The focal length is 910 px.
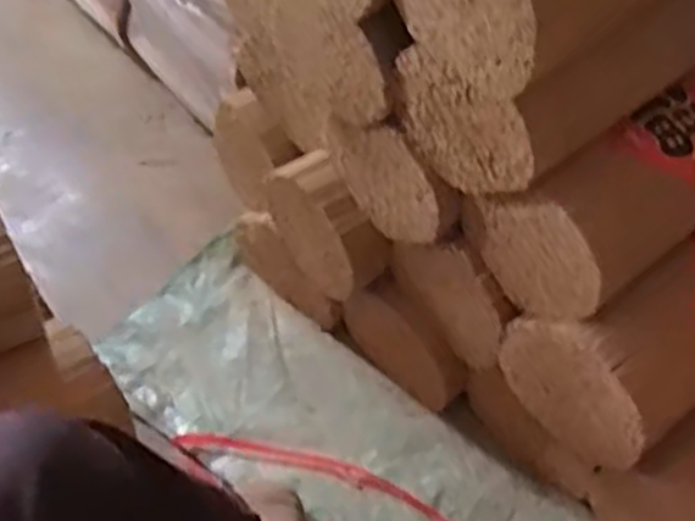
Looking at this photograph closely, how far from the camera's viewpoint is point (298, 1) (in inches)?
29.92

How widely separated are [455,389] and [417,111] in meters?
0.321

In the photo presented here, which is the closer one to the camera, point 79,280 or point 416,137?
point 416,137

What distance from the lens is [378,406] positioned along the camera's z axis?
36.25 inches

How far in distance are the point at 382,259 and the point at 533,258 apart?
0.713 ft

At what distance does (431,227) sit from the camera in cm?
78.2

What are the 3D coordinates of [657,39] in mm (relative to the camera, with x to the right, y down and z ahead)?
(238, -169, 672)

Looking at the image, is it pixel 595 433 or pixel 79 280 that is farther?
pixel 79 280

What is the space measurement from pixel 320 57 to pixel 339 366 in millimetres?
334

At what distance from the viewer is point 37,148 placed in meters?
1.220

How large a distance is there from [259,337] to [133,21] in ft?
1.715

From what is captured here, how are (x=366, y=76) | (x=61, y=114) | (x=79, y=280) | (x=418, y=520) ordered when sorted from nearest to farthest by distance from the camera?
(x=366, y=76) < (x=418, y=520) < (x=79, y=280) < (x=61, y=114)

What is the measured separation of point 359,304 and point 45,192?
478 millimetres

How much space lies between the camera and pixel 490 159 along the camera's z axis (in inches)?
27.03

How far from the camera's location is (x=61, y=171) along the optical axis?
46.70 inches

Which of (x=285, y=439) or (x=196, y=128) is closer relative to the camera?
(x=285, y=439)

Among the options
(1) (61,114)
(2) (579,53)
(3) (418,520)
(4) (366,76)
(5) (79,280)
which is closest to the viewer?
(2) (579,53)

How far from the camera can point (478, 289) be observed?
2.594 ft

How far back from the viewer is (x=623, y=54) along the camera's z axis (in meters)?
0.661

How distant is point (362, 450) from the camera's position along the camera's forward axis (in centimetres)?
88.9

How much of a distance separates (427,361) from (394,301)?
0.067 m

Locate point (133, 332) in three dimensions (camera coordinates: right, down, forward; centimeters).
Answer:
(-22.6, 7.5, 100.2)

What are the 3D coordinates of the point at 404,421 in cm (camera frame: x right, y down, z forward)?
(5.6, 15.6, 90.1)
